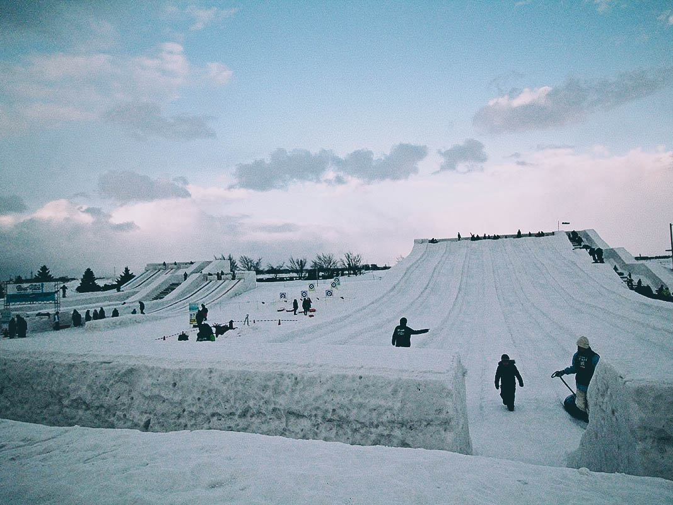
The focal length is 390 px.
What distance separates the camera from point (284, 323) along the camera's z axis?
71.9 ft

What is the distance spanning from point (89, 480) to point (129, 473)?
0.37 meters

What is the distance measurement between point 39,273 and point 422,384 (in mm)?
60452

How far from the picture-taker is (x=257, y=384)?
5.48 meters

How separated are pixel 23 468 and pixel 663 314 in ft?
63.2

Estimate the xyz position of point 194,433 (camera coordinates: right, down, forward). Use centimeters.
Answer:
(-191, 244, 524)

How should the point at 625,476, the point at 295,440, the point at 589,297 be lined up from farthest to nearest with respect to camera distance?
the point at 589,297 → the point at 295,440 → the point at 625,476

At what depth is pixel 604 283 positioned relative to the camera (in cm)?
2145

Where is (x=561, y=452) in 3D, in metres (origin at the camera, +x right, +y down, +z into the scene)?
(3.40, 3.03, 5.87)

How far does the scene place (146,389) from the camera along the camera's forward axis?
5.95 metres

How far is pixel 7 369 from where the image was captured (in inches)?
263

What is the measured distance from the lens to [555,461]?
5.61 meters

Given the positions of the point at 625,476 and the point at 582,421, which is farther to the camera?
the point at 582,421

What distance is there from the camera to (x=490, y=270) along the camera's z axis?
28.0m

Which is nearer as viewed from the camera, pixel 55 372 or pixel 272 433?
pixel 272 433

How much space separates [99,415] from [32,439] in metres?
0.90

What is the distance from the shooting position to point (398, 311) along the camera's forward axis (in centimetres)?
2015

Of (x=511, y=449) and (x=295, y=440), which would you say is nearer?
(x=295, y=440)

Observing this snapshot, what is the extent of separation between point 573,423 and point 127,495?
7132 millimetres

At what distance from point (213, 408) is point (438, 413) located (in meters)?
3.15

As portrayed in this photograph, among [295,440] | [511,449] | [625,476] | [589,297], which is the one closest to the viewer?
[625,476]

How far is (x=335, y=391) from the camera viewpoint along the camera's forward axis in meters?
5.18

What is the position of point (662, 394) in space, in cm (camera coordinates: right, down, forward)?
(333, 146, 397)
